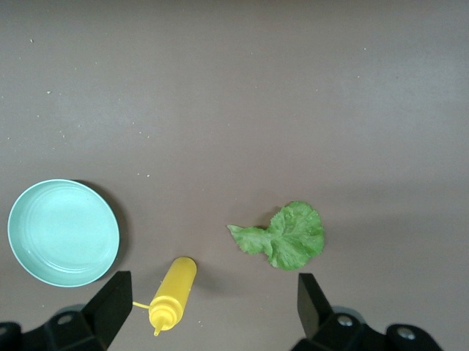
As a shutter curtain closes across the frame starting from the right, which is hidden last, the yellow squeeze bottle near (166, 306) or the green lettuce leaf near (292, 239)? the yellow squeeze bottle
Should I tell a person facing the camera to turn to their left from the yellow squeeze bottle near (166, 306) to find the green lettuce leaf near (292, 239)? yes
